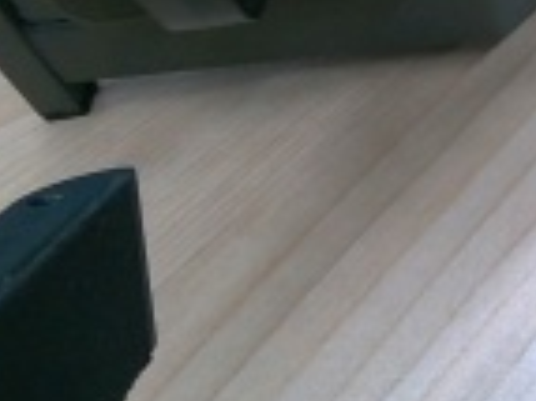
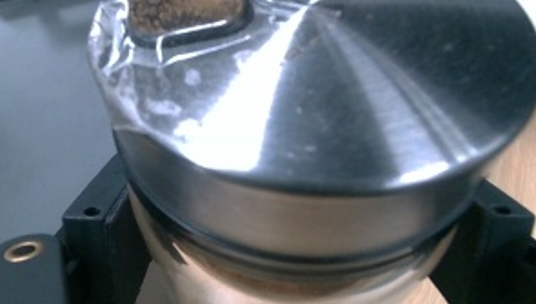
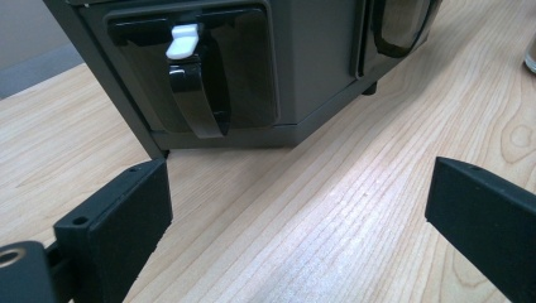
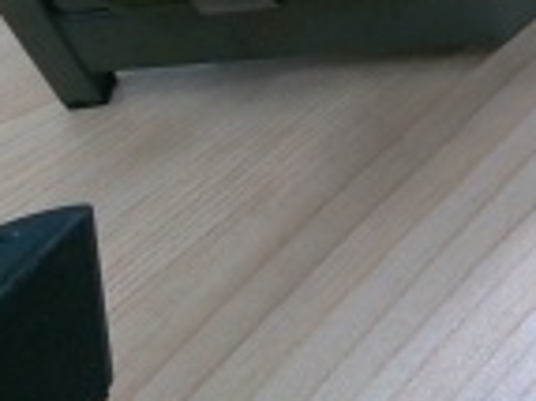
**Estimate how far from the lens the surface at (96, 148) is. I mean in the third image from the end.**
~18.7 centimetres

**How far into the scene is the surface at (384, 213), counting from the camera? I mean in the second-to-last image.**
~13.6 centimetres

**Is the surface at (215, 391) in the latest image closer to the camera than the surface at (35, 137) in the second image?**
yes

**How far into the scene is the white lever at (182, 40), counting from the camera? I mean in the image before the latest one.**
~10.3 centimetres

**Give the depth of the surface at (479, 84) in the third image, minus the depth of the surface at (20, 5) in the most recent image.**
3.3 centimetres

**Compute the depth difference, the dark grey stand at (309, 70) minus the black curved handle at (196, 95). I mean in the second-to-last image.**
~2.8 centimetres

